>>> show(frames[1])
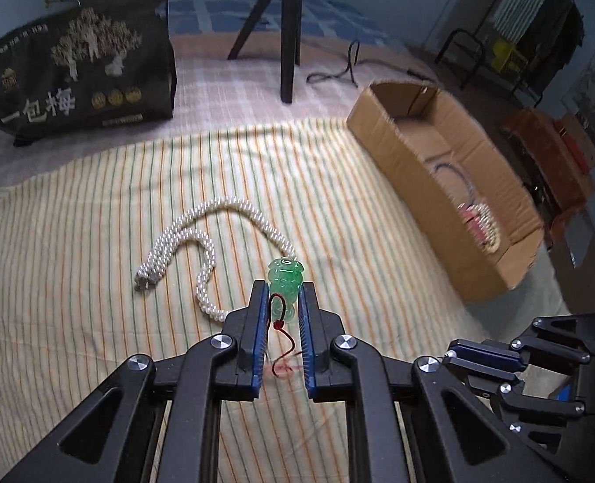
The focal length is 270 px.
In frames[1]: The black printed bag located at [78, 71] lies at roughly 15.2cm from the camera.
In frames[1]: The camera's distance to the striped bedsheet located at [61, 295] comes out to 14.7cm.
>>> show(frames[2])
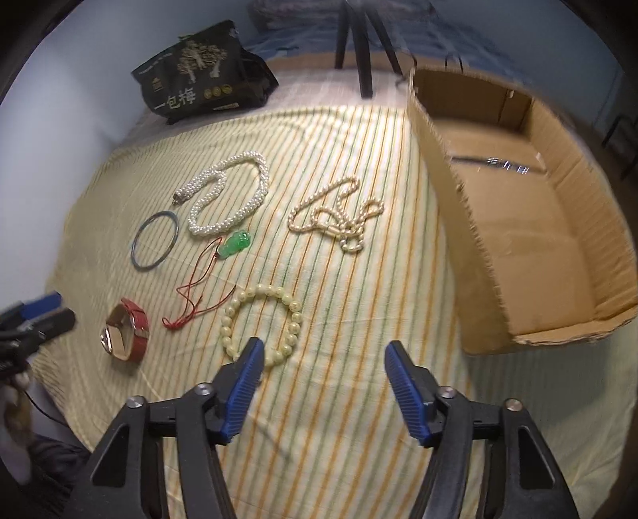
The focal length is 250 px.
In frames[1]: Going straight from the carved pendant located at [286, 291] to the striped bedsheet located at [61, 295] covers 17.9cm.
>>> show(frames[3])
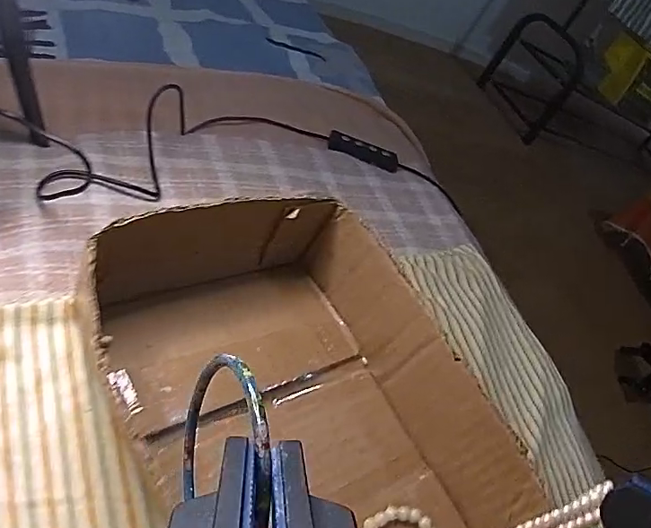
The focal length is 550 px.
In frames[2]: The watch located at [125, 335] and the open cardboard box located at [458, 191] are 29.7cm apart.
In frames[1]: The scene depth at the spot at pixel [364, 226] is 24.4cm.
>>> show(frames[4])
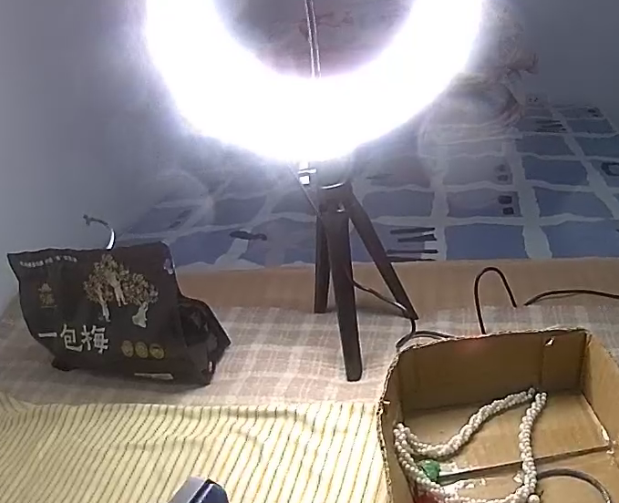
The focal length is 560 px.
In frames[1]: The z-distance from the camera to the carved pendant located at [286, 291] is 12.1cm.
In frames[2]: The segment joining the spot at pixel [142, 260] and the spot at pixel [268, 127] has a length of 20.4cm.
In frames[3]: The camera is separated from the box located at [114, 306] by 28.5cm.
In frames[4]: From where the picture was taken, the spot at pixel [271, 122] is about 47.5cm away.
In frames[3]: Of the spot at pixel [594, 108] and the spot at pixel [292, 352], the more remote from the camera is the spot at pixel [594, 108].
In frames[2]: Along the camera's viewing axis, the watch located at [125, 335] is 18.4cm out.
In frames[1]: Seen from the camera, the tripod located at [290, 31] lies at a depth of 24.6cm.
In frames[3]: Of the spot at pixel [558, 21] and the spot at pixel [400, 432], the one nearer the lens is the spot at pixel [400, 432].
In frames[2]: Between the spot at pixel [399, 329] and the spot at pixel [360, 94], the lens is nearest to the spot at pixel [399, 329].
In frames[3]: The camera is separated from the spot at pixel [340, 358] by 33.3cm.
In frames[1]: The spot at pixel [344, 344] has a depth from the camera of 8.0cm.
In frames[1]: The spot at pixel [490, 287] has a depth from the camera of 20.1cm.
